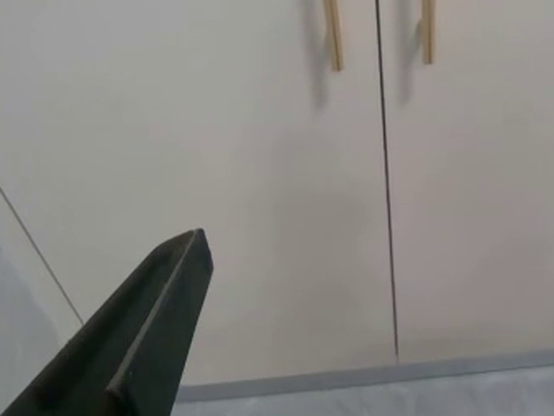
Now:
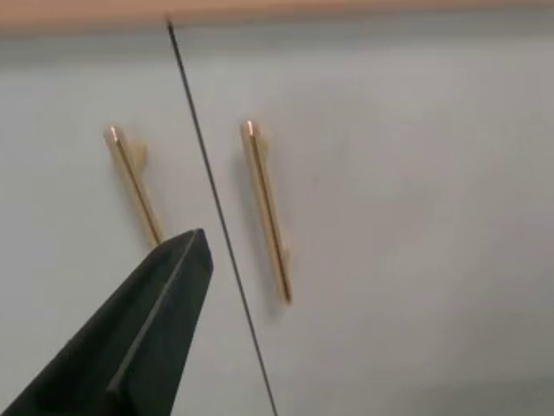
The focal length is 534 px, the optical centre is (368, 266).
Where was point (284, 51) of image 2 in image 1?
out of view
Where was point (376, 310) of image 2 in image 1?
[495, 96]
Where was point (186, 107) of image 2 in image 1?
out of view
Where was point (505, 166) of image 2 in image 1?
out of view
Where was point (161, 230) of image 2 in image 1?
[335, 1]
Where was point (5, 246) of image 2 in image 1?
[201, 23]
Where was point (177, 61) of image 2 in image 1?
out of view
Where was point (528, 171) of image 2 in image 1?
out of view
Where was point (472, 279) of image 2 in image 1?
out of view
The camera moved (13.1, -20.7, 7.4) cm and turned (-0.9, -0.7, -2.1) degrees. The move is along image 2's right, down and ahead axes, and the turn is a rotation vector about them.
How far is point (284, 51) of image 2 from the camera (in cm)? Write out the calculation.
Match in image 1: out of view, so can't triangulate
Depth by eye ~ 29.2 cm
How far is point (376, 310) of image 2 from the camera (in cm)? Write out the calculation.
Match in image 1: (495, 96)
Lens distortion: small
Corrected for the turn = (495, 96) rotated by (0.9, 0.7, 2.1) degrees = (509, 91)
Shift in y = 91 - 310 = -219 px
Pixels from centre = 91 - 266 = -175 px
Depth = (focal length * move down - pixels from centre * move ahead) / shift = (534 * (-20.7) - (-175) * 7.4) / (-219) = (-11053.8 - (-1295)) / (-219) = -9758.8 / (-219) = 44.6 cm
